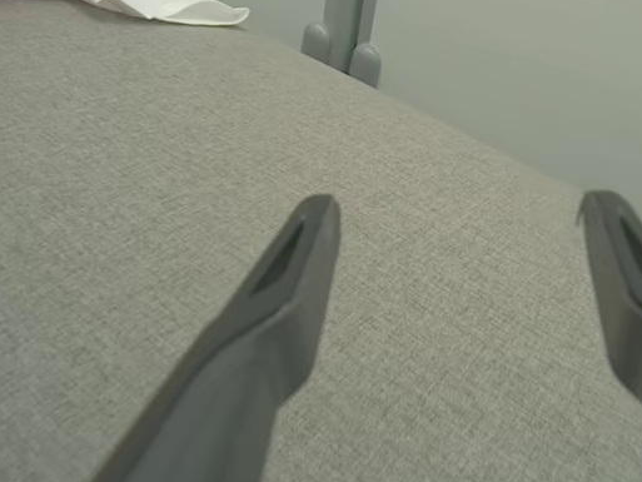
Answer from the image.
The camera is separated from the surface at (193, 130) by 28.0 cm.
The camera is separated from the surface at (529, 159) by 60.7 cm.
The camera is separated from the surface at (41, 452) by 16.3 cm.
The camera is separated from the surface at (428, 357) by 19.7 cm.
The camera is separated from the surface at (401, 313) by 21.0 cm.
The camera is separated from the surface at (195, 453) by 7.1 cm.
